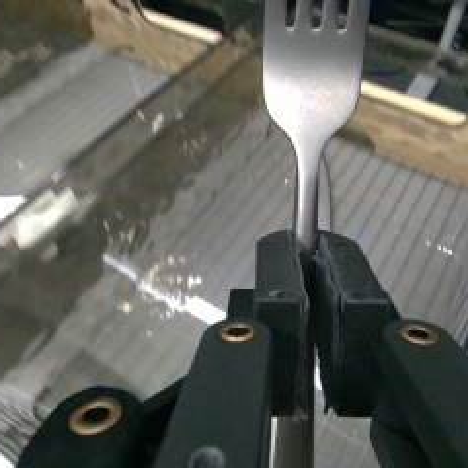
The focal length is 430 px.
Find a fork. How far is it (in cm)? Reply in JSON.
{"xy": [311, 53], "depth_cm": 9.0}
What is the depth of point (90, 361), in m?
0.210
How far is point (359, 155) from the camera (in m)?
0.281
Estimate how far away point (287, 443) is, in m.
0.090
